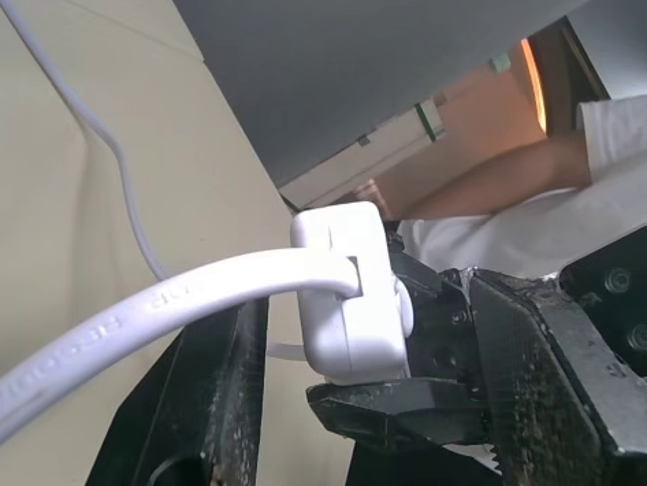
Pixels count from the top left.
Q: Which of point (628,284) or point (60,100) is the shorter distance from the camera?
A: point (628,284)
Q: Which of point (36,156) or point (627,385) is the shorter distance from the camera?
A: point (627,385)
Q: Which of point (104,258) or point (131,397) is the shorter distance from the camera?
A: point (131,397)
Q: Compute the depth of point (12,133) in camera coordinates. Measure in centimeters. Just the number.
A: 25.1
